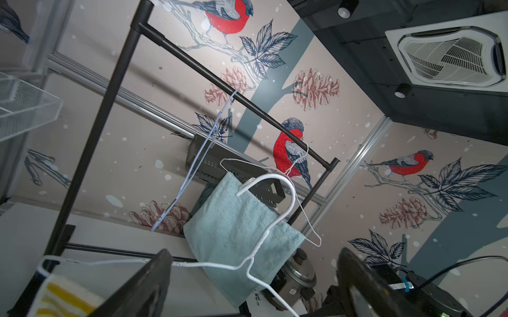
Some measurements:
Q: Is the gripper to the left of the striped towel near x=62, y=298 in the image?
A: no
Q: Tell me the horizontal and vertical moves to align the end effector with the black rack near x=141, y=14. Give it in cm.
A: left: 17.8, then up: 14.7
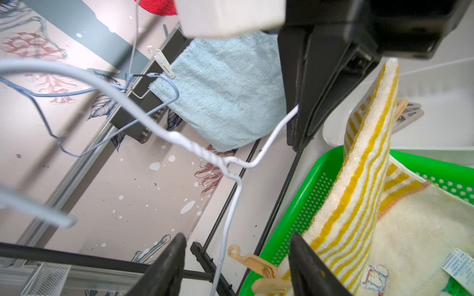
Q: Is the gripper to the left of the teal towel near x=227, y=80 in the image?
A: no
